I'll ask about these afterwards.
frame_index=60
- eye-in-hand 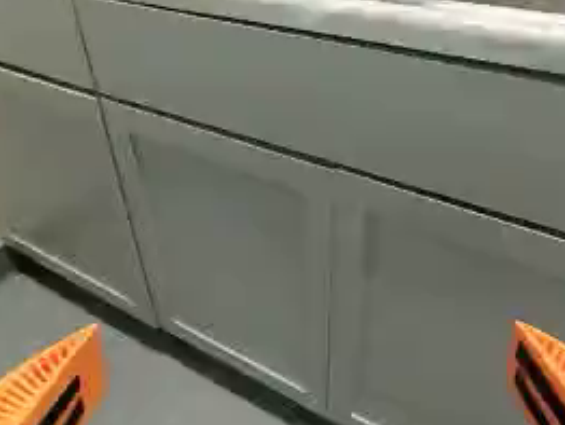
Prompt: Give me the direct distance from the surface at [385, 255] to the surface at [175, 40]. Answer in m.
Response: 0.421

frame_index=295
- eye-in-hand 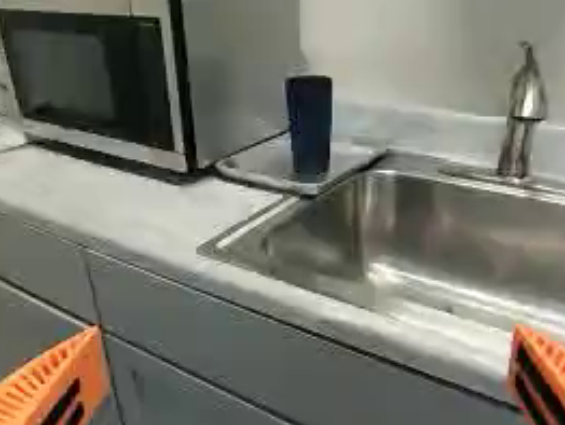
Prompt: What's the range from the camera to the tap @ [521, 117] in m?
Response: 0.852

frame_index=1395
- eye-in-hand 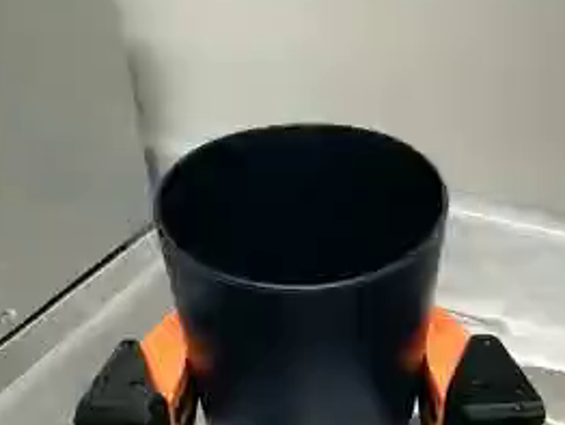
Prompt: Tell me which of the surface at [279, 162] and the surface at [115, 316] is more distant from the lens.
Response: surface at [115, 316]

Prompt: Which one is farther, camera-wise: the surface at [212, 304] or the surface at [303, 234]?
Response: surface at [303, 234]

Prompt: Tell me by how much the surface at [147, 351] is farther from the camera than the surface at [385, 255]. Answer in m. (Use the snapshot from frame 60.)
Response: 0.555

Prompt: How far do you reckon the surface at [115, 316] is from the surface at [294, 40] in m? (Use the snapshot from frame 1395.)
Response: 0.280

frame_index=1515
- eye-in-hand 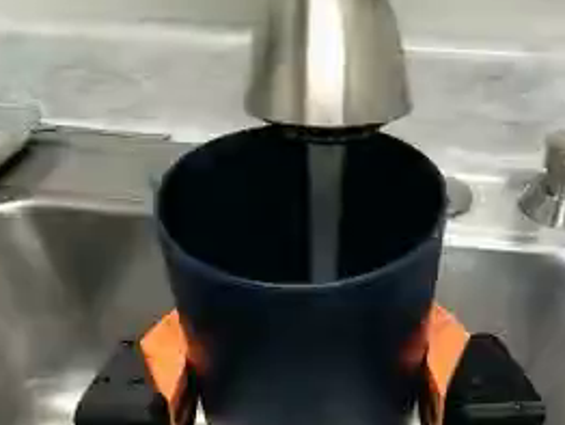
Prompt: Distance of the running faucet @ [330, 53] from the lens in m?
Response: 0.147

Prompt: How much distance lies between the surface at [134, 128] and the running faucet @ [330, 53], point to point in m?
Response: 0.391

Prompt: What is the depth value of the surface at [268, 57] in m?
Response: 0.157

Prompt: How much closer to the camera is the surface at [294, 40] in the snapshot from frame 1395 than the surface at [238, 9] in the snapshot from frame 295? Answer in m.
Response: 0.503

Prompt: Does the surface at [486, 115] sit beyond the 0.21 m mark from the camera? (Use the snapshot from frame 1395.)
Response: Yes.

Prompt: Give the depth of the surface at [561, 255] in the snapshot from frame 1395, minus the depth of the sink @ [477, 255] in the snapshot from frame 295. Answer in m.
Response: -0.549

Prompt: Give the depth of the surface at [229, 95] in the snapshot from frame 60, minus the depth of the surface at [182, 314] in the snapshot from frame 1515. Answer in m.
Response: 0.590

